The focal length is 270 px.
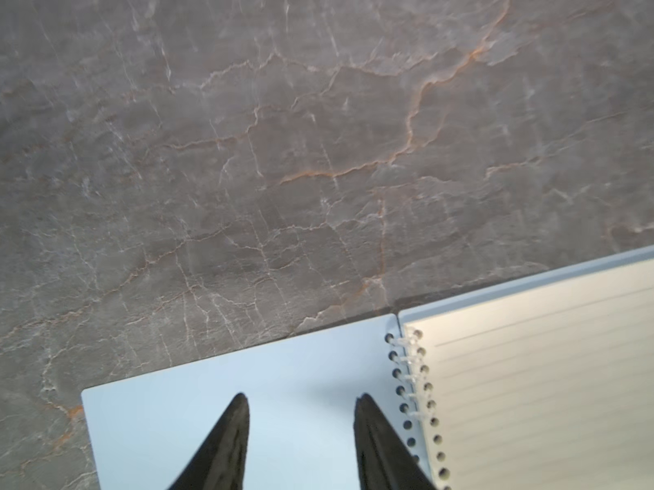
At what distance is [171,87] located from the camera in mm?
151

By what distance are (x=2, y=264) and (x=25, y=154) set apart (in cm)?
5.9

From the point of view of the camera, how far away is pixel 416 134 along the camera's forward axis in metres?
0.168

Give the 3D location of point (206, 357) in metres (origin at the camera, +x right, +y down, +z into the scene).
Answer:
(-0.069, 0.060, 0.150)

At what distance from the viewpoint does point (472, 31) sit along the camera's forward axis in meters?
0.173

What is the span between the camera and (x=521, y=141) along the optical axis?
0.574 ft

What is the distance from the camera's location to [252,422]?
0.500ft

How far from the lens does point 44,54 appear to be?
0.143 metres

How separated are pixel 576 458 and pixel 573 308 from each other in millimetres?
83

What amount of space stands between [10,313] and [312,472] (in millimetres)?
190

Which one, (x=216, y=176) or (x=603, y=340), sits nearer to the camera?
(x=216, y=176)

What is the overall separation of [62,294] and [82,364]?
0.127 ft

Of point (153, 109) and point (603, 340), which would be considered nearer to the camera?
point (153, 109)

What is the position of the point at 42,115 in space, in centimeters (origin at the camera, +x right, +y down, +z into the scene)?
(-16.2, -6.9, 14.2)

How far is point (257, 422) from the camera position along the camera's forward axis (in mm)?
153

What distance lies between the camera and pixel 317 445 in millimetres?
156

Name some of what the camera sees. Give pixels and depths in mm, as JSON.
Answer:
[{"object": "cover", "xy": [168, 423], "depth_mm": 147}]
